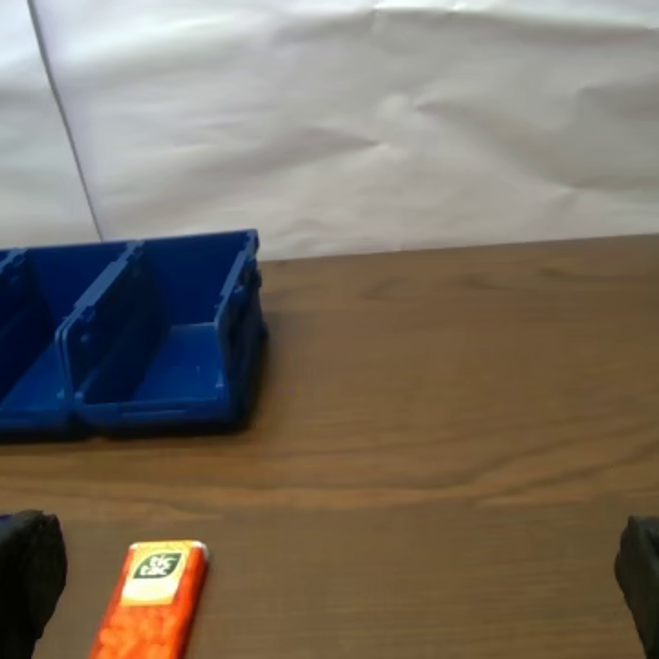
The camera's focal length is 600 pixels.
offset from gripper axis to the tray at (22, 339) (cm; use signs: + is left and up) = (26, -15)
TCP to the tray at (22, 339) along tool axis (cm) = 33
